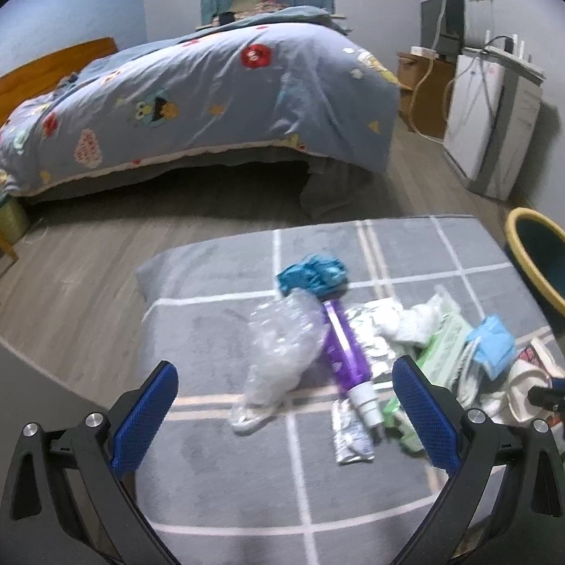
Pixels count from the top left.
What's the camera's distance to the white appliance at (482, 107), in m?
The camera is 0.617 metres from the white appliance at (482, 107).
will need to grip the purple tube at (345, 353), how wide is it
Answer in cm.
3.1 centimetres or so.
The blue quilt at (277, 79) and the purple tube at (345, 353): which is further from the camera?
The blue quilt is deeper.
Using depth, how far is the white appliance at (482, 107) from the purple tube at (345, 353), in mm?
1067 millimetres or so.
